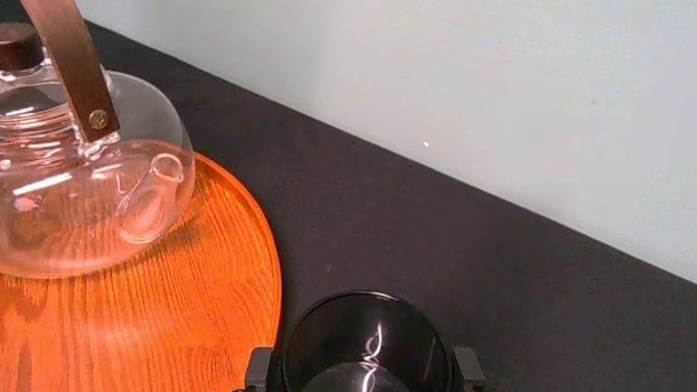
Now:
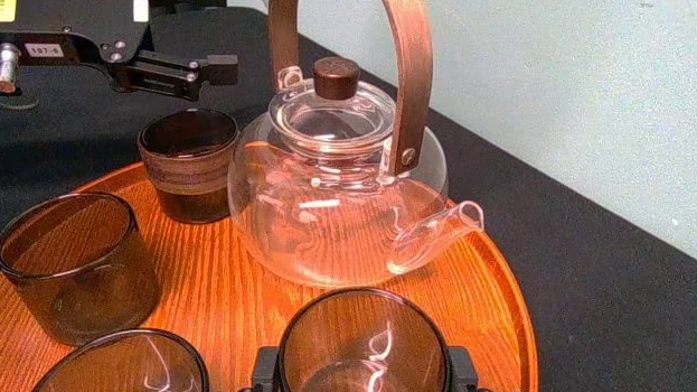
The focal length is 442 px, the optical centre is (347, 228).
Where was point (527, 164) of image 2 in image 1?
[304, 112]
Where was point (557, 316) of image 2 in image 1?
[318, 250]
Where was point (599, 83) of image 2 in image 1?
[336, 23]
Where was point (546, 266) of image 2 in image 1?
[312, 205]
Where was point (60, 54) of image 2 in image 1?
out of view
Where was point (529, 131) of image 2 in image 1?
[298, 80]
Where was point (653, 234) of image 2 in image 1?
[413, 158]
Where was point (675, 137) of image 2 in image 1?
[402, 65]
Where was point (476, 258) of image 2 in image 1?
[242, 211]
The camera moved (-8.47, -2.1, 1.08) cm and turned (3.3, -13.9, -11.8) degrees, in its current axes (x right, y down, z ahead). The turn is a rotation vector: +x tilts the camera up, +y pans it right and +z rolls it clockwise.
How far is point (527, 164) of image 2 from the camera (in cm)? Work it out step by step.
In image 1: (304, 112)
Lens distortion: small
Without the rotation = (304, 112) rotated by (-3.3, 13.9, 11.8) degrees = (433, 142)
Parallax in x = 433 - 527 = -94 px
Pixels from centre = 433 - 347 = 86 px
Depth = (focal length * move right - pixels from centre * move ahead) / parallax = (442 * (-8.47) - 86 * 1.08) / (-94) = (-3743.74 - 92.88) / (-94) = -3836.62 / (-94) = 40.8 cm
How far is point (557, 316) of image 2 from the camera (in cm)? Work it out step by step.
In image 1: (318, 250)
Lens distortion: small
Without the rotation = (318, 250) rotated by (-3.3, 13.9, 11.8) degrees = (419, 281)
Parallax in x = 419 - 557 = -138 px
Pixels from centre = 419 - 347 = 72 px
Depth = (focal length * move right - pixels from centre * move ahead) / parallax = (442 * (-8.47) - 72 * 1.08) / (-138) = (-3743.74 - 77.76) / (-138) = -3821.5 / (-138) = 27.7 cm
